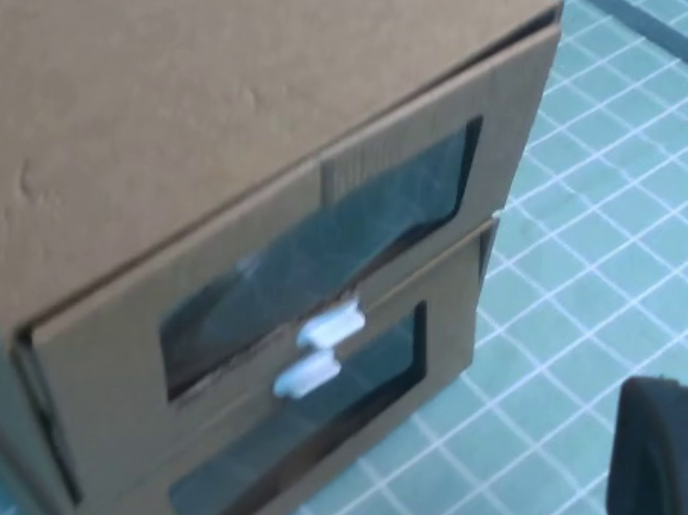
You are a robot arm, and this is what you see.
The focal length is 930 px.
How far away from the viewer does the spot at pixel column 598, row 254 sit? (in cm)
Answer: Roughly 69.1 cm.
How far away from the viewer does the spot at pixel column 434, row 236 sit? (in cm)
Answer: Roughly 46.8 cm.
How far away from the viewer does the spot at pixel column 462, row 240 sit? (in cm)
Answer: Roughly 49.3 cm.
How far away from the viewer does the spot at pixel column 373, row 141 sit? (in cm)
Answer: Roughly 36.3 cm.
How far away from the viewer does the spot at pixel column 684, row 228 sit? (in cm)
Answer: Roughly 70.7 cm.
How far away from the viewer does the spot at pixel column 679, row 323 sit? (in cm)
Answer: Roughly 65.1 cm.
